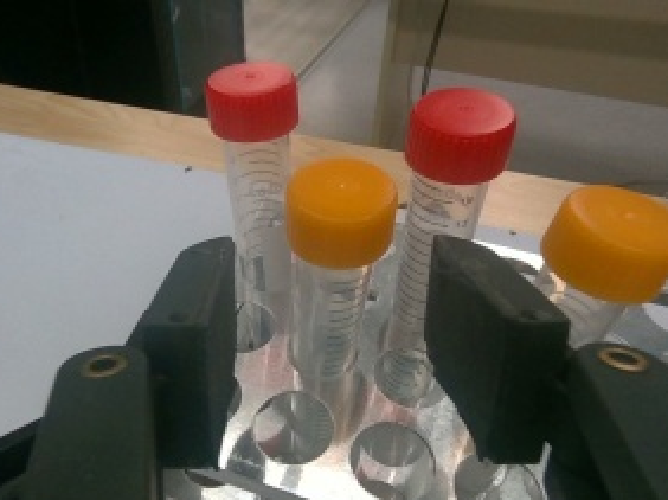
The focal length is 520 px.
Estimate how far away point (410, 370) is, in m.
0.129
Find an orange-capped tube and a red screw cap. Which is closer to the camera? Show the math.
Orange-capped tube: at (614, 242), depth ≈ 8.3 cm
Red screw cap: at (252, 103), depth ≈ 11.0 cm
Depths: 8.3 < 11.0
Answer: orange-capped tube
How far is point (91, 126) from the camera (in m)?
0.414
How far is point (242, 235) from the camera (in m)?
0.140
